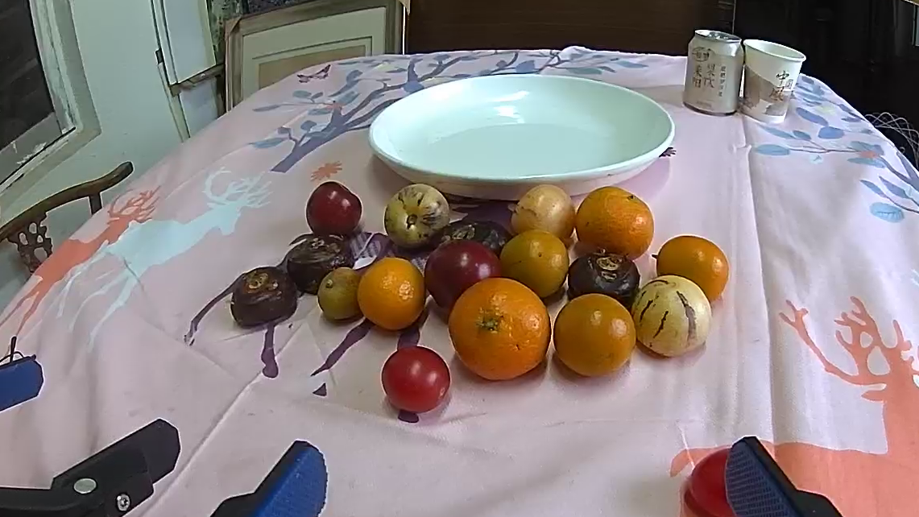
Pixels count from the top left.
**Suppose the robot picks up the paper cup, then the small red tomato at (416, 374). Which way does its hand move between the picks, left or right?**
left

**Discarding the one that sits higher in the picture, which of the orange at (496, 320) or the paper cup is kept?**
the orange

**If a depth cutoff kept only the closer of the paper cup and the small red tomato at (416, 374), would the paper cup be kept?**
no

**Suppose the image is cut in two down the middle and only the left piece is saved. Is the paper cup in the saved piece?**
no

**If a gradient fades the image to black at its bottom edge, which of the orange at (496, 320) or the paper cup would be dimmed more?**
the orange

